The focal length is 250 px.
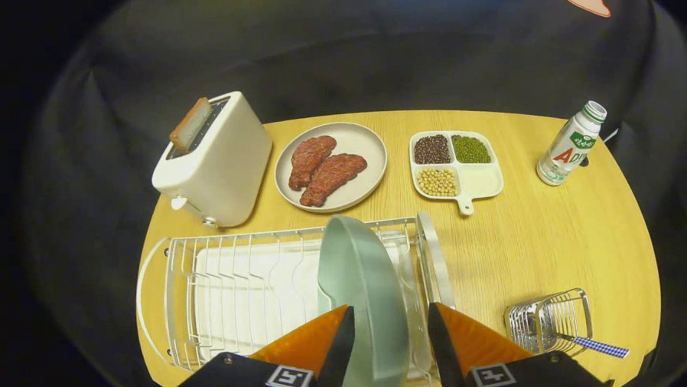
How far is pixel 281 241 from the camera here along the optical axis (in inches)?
14.74

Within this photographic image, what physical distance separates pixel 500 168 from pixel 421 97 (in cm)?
30.3

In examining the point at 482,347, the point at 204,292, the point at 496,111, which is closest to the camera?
the point at 482,347

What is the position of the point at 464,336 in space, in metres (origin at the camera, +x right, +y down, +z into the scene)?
(0.050, 0.073, 0.084)

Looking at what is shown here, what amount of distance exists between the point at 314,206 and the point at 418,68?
422mm

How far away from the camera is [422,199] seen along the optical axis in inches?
14.94

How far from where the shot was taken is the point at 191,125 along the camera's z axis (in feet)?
1.066

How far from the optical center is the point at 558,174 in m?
0.311

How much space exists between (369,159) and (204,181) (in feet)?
0.896

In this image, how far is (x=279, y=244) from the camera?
360 millimetres

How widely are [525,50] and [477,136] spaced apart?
0.322 meters

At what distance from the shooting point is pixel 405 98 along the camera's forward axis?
57.5cm

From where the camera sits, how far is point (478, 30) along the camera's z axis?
373mm

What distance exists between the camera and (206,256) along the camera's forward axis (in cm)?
37.7

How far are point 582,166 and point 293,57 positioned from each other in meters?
0.686

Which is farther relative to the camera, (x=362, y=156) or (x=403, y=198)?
(x=362, y=156)

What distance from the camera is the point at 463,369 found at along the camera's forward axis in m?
0.060

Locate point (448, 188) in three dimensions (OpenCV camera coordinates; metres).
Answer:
(0.162, -0.010, 0.365)

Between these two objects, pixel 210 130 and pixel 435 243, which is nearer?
pixel 435 243

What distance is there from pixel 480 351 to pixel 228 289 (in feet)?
1.235

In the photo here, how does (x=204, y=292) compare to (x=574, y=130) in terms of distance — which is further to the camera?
(x=204, y=292)

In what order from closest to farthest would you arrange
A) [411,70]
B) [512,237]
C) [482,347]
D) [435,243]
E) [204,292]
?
1. [482,347]
2. [435,243]
3. [512,237]
4. [204,292]
5. [411,70]

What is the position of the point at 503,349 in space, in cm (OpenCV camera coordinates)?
(6.0, 7.2, 6.6)
